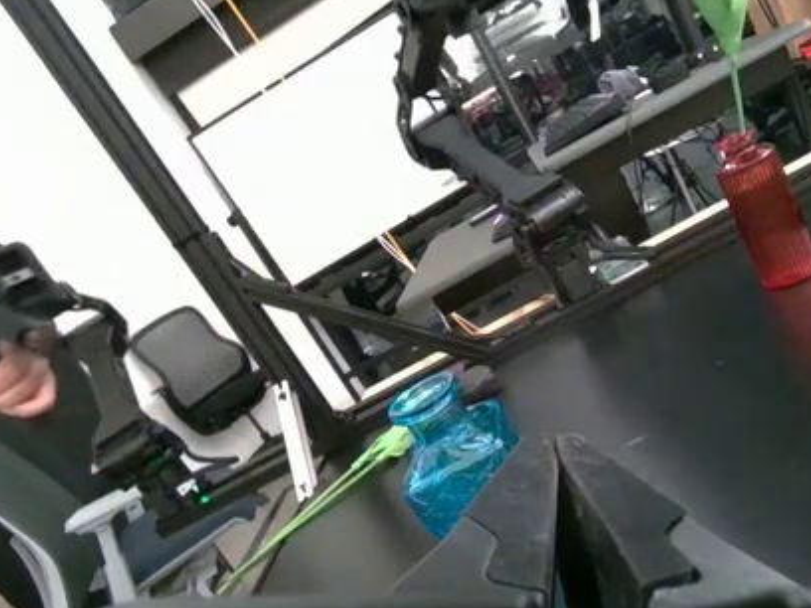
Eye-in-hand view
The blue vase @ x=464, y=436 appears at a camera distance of 382 mm.
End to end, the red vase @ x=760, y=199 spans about 138 mm.
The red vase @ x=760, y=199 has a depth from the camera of 538 mm.
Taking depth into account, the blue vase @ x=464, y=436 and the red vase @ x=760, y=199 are 335 mm apart.
